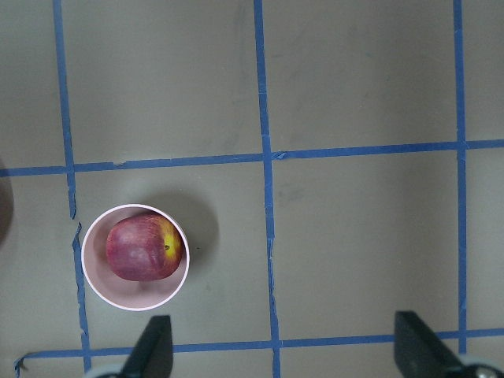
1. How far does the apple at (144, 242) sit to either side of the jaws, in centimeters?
left 12.8
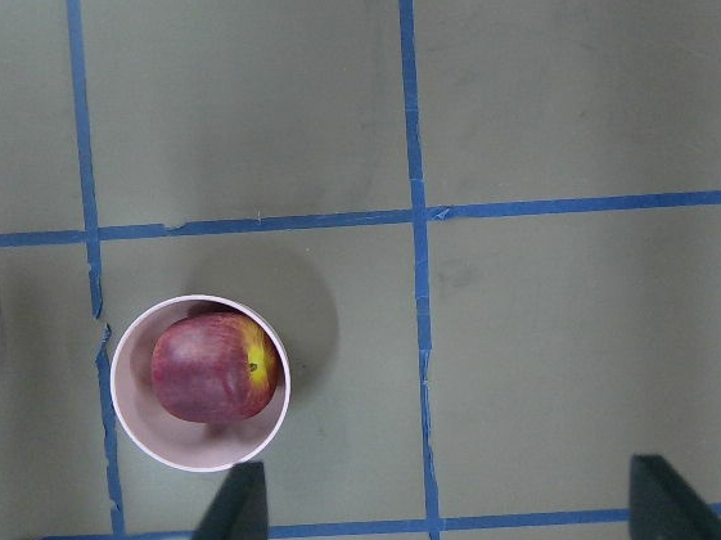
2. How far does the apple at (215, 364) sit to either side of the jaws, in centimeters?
left 12.9
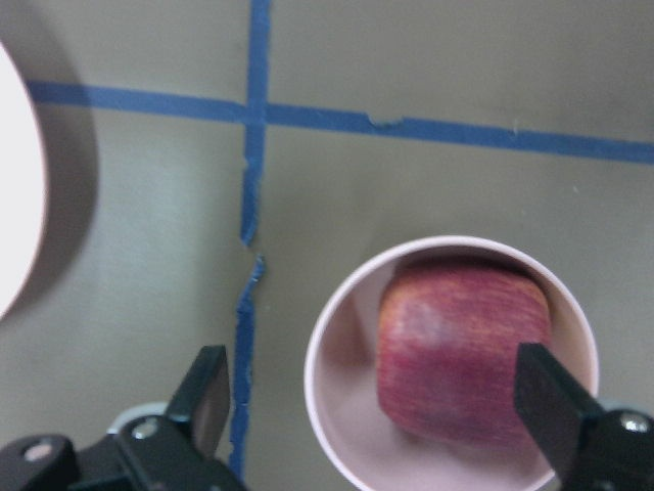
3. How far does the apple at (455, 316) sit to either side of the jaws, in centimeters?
right 3.2
